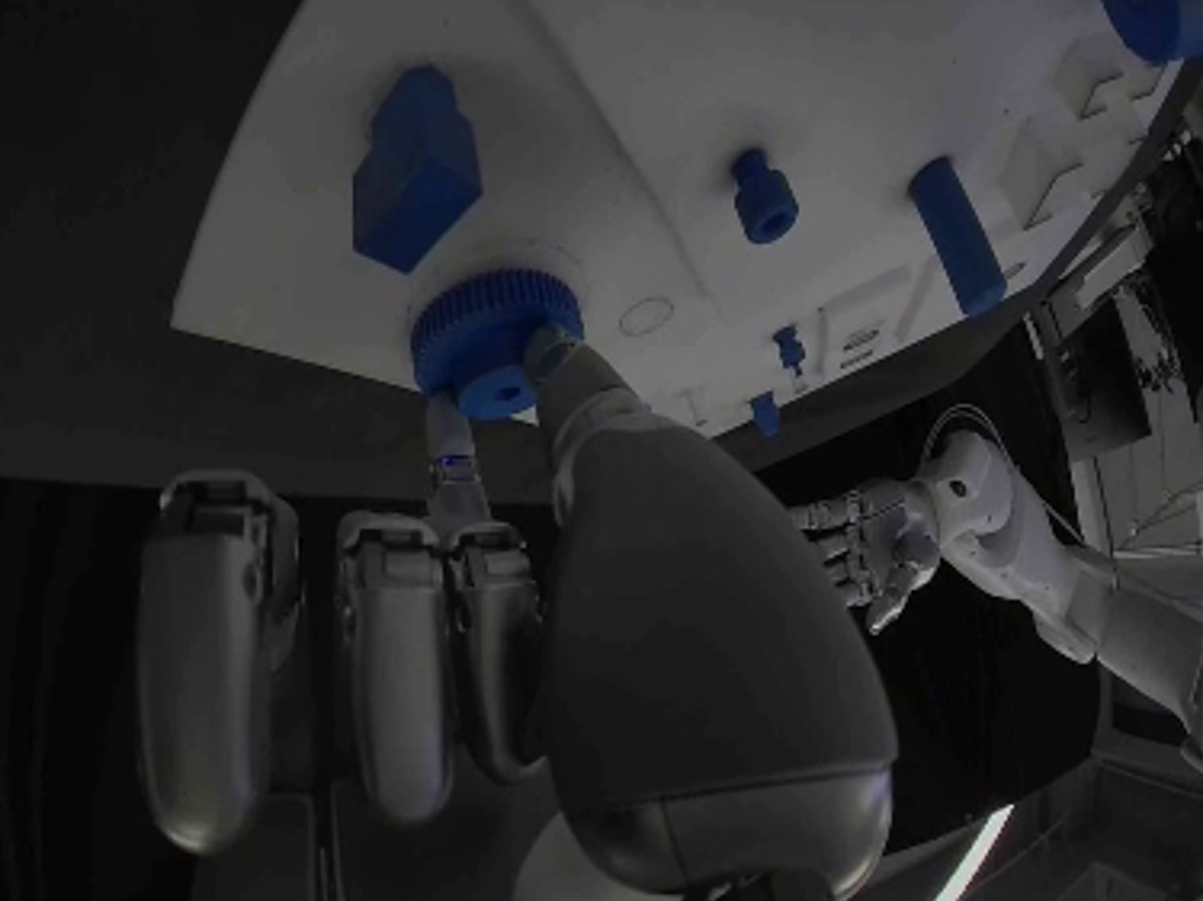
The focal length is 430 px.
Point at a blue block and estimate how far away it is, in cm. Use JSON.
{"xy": [418, 171], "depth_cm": 6.0}
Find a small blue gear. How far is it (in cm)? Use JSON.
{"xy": [473, 338], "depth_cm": 13.4}
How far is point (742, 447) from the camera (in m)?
0.471
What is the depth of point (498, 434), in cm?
25.0
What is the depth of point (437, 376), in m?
0.144
